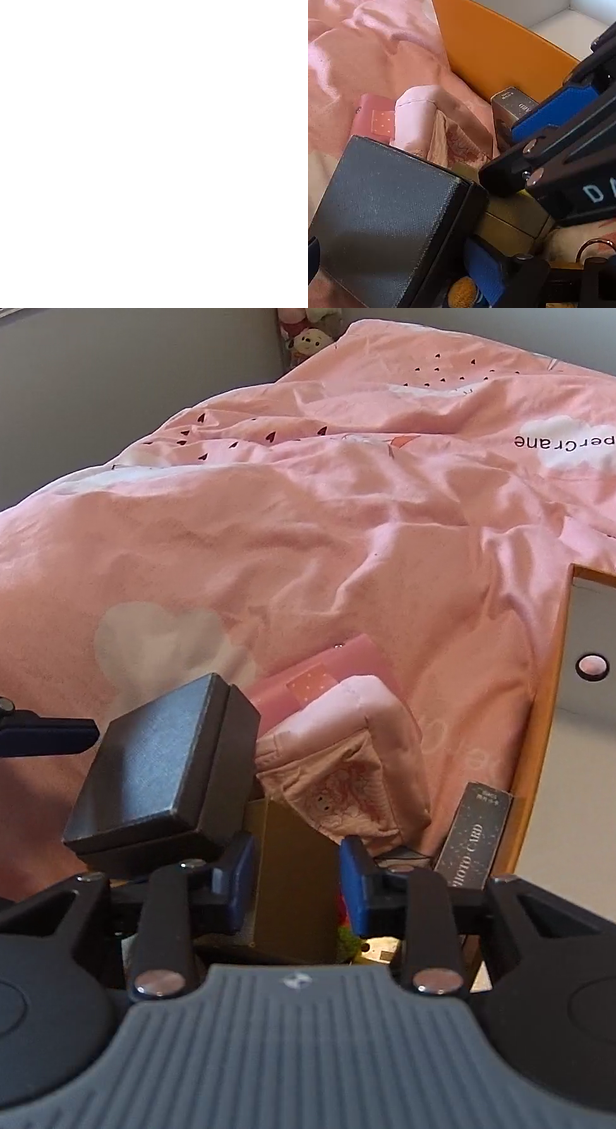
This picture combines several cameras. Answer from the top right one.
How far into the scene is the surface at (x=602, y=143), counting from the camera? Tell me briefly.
8.1 cm.
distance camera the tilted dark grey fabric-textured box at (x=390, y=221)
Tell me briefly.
It's 14.1 cm away.
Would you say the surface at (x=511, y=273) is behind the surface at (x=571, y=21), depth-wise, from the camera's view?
no
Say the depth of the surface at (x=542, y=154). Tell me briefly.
Roughly 11.4 cm from the viewpoint.
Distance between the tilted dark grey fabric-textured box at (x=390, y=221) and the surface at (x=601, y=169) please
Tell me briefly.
~9.6 cm
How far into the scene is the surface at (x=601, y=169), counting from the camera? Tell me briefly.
I'd estimate 7.5 cm.
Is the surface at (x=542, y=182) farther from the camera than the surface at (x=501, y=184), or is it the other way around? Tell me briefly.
That would be the surface at (x=501, y=184).
